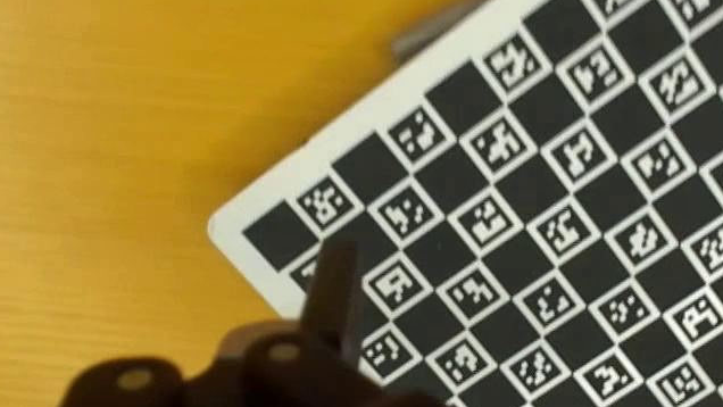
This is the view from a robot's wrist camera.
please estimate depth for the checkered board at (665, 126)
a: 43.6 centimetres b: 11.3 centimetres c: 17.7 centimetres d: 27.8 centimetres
d
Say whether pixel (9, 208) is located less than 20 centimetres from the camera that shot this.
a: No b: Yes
a
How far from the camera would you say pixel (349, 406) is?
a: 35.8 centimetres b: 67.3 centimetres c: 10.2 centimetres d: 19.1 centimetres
c
